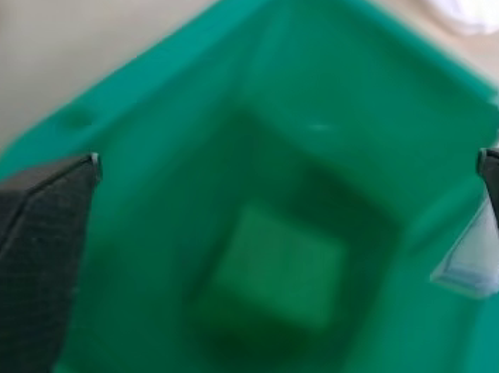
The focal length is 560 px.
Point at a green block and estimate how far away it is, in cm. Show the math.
Position in the image: (267, 297)
Edges: (217, 261), (334, 311)
Size in pixels = √((334 − 217)² + (311 − 261)²) = 127 px
Physical size ≈ 4.7 cm
Depth = focal length × physical size / size in pixels = 560 × 4.7 / 127 = 20.7 cm
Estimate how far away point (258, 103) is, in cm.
24.1
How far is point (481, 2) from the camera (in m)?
0.37
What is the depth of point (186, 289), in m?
0.18
